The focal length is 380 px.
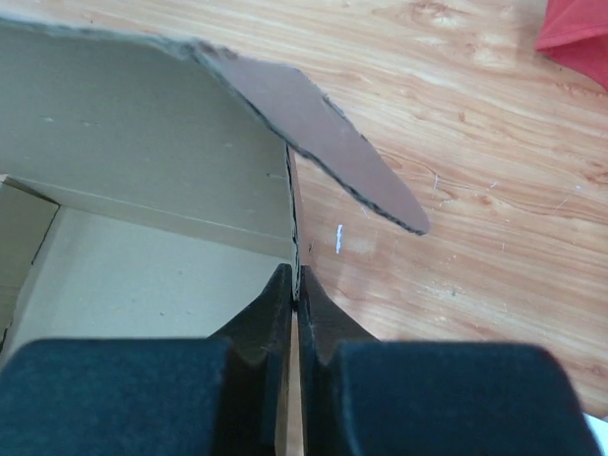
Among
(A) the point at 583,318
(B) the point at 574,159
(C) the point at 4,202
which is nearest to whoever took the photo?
(C) the point at 4,202

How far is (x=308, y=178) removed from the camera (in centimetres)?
35.5

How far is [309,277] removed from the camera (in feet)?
0.420

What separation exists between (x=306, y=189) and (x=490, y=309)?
0.188 m

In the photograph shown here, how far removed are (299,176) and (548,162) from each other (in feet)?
0.746

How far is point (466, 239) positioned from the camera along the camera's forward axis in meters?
0.336

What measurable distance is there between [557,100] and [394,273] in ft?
0.754

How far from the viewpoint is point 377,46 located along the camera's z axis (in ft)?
1.254

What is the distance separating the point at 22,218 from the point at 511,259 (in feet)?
1.351

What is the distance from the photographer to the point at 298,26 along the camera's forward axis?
392 mm

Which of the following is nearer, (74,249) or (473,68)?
(74,249)

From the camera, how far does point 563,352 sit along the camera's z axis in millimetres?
312

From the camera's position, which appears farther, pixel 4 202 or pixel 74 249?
pixel 74 249

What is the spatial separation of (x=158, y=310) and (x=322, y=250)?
0.151 metres

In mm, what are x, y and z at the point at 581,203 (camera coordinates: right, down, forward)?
(246, -21, 338)

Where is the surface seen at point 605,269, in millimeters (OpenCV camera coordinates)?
(255, 35, 325)

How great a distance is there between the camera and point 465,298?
1.067 ft

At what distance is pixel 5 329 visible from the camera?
327 millimetres

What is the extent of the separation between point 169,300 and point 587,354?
1.144 feet

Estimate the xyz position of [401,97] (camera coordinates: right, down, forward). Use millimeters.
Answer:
(95, -126, 369)

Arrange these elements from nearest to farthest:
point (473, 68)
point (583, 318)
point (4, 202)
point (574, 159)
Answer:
point (4, 202)
point (583, 318)
point (574, 159)
point (473, 68)

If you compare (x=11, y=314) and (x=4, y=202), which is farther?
(x=11, y=314)

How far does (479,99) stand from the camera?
36.5cm
